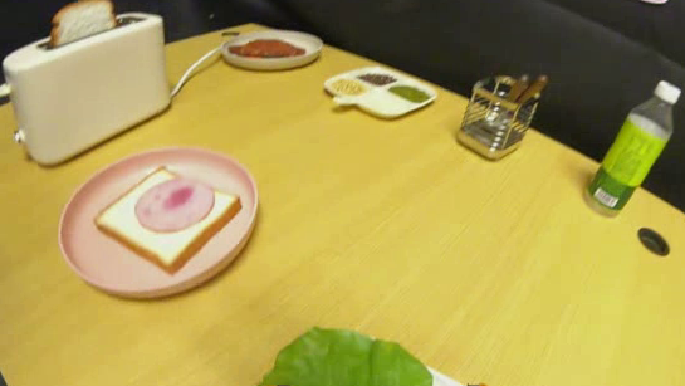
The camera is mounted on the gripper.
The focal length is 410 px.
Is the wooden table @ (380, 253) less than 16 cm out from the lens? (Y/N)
N
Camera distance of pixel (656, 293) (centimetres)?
about 34.7 cm
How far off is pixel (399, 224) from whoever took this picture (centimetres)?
about 41.4 cm
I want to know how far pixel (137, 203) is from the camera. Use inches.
about 14.3 in
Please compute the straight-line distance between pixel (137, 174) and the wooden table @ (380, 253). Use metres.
about 0.278 m
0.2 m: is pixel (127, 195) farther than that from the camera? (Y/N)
Y
